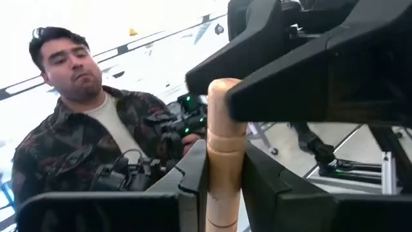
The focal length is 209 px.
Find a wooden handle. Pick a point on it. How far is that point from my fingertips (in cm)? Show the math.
Where the fingertips would meet: pixel (225, 150), depth ≈ 10.9 cm
Wooden handle: pixel (222, 184), depth ≈ 9.1 cm
Forward = object depth − fingertip depth = 9.1 − 10.9 = -1.8 cm
Right of the fingertips ≈ -0.3 cm
Down from the fingertips ≈ 1.1 cm
Distance = √(forward² + right² + down²) = √((-1.8)² + (-0.3)² + 1.1²) = 2.1 cm
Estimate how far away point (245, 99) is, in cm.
7.8
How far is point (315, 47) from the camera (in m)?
0.079
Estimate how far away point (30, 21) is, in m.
2.151
